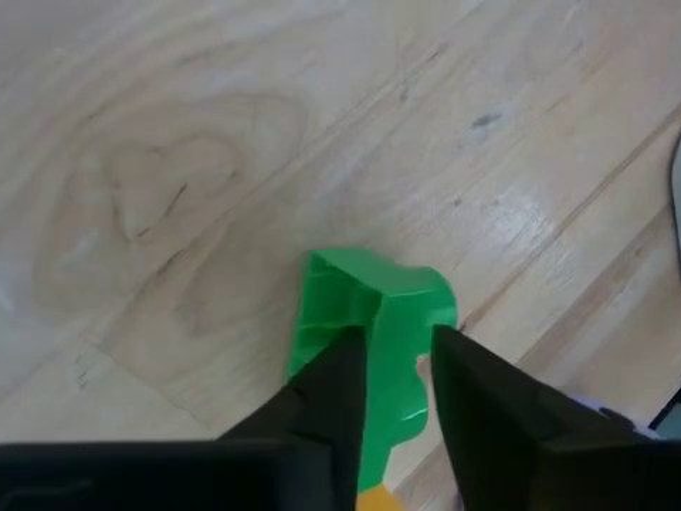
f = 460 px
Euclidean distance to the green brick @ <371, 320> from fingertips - 0.01 metres
